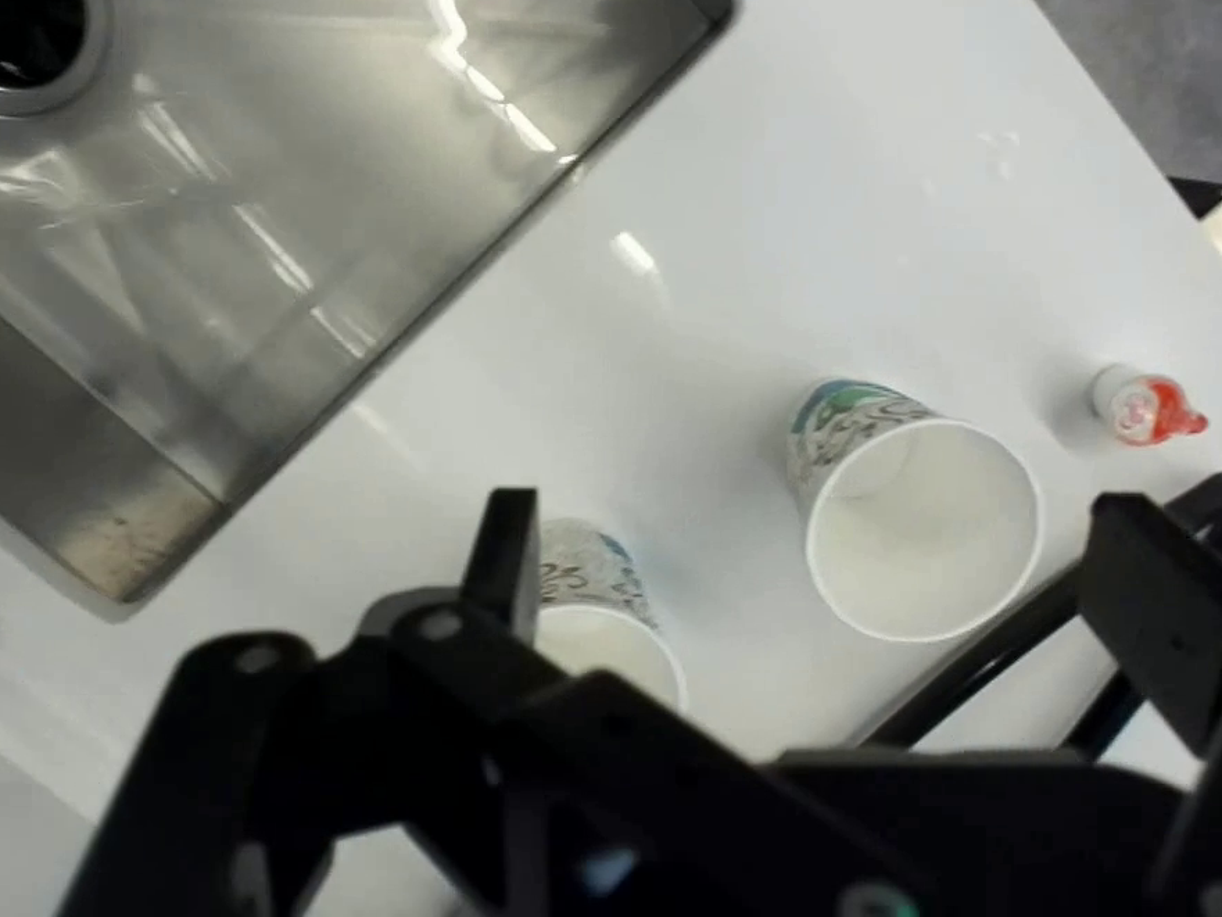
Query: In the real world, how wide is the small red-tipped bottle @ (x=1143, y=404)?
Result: In reality, the small red-tipped bottle @ (x=1143, y=404) is 3.3cm wide.
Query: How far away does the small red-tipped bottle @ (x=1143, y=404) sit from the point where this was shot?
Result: The z-distance from the camera to the small red-tipped bottle @ (x=1143, y=404) is 45.0cm.
